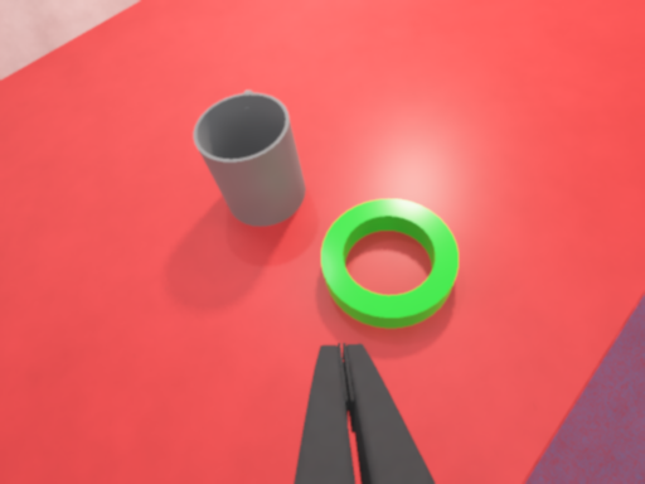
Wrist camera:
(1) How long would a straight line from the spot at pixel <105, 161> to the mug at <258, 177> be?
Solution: 243 mm.
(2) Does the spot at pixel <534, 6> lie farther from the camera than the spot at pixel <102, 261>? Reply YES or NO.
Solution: YES.
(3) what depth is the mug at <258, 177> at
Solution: 333 mm.
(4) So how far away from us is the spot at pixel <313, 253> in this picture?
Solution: 369 mm.
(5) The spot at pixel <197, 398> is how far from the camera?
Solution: 313 mm.
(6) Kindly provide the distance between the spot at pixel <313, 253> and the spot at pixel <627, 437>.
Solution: 930 mm.
